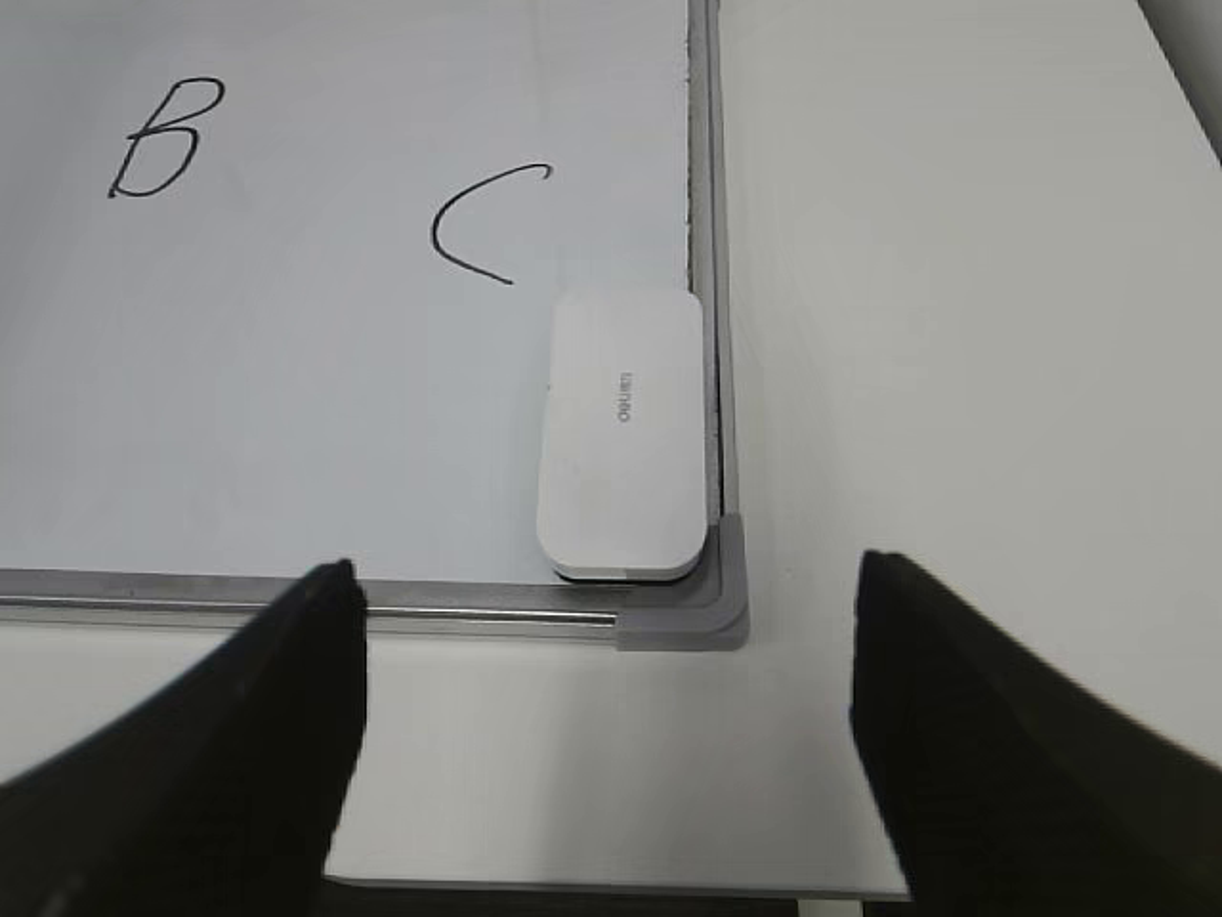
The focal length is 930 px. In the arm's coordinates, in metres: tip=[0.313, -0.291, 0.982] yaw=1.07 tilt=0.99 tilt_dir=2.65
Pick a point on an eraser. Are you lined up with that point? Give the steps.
Eraser: at (621, 430)
Where the gripper would land if it went straight down: (601, 856)
Gap right in the image ~ 0.009 m
Gap up in the image ~ 0.143 m
Image right, in the arm's axes = (cos(yaw), sin(yaw)) = (cos(1.07), sin(1.07)) = (0.480, 0.877)
Image up, in the arm's axes = (-sin(yaw), cos(yaw)) = (-0.877, 0.480)
Move = gap right * image right + gap up * image up = 0.009 * (0.480, 0.877) + 0.143 * (-0.877, 0.480) = (-0.121, 0.077) m
Target = tip + move = (0.313, -0.291) + (-0.121, 0.077) = (0.192, -0.214) m
Distance to move = sqrt((-0.121)**2 + 0.077**2) = 0.143 m
Lined up (within 0.02 m)? 0.143 >= 0.02, so no
